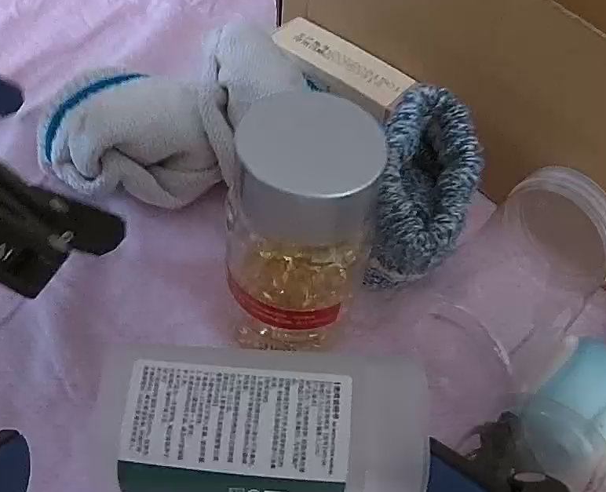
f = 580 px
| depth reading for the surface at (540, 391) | 173 mm. |
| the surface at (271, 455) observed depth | 102 mm. |
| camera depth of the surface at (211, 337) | 211 mm. |
